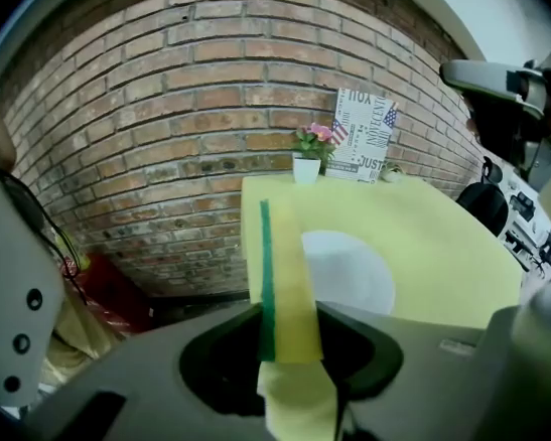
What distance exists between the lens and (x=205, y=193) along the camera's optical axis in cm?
45.1

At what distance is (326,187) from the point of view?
1.266ft

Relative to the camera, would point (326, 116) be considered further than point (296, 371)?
Yes

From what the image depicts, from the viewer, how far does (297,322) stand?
8.7 cm

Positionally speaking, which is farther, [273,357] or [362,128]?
[362,128]

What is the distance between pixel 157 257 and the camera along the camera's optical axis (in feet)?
1.841

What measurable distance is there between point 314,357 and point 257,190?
34.2 centimetres

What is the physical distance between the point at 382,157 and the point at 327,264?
1.323 feet

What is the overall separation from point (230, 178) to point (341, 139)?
0.342 metres

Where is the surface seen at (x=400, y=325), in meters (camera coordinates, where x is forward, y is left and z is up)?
(0.047, -0.057, -0.047)

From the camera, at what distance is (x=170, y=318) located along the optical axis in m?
0.763

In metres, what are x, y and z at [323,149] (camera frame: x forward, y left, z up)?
(0.343, -0.115, 0.174)

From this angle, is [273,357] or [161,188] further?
[161,188]

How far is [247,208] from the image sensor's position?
1.004 ft

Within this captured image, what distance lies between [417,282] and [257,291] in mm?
231

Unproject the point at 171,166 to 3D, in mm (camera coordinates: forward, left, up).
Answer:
(378, 293, 156)

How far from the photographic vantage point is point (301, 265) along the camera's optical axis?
0.111m

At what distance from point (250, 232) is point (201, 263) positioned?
0.509 metres

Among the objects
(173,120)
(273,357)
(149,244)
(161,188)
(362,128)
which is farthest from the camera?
(149,244)

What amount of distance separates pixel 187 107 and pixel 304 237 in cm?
40.9

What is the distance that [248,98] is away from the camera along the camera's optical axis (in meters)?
0.322

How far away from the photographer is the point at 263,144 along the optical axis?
0.400m

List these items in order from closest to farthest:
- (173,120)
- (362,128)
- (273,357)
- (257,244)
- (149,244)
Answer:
(273,357) < (257,244) < (173,120) < (362,128) < (149,244)
